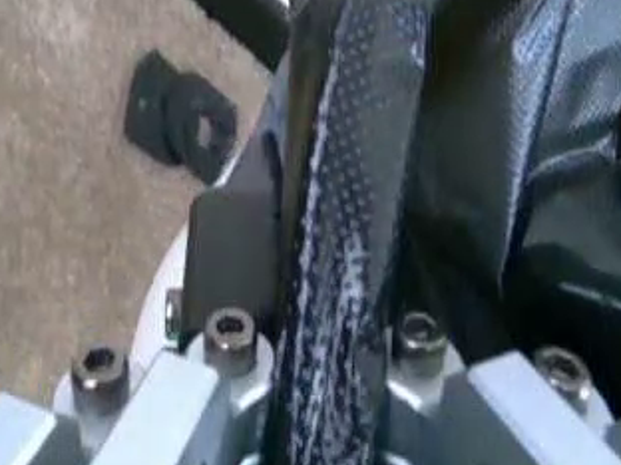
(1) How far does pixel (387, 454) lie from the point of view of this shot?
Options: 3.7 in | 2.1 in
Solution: 3.7 in
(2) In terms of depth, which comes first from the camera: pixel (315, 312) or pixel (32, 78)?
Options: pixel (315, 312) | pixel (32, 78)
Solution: pixel (315, 312)
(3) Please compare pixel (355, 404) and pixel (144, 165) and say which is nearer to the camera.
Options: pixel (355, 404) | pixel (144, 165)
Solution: pixel (355, 404)
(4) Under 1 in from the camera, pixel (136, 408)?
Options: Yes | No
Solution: No
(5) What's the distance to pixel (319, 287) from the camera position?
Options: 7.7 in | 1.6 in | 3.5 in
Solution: 3.5 in
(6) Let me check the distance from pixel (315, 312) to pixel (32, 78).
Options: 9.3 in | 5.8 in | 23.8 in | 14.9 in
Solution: 14.9 in
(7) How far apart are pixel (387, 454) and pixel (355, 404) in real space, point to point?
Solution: 0.4 in.
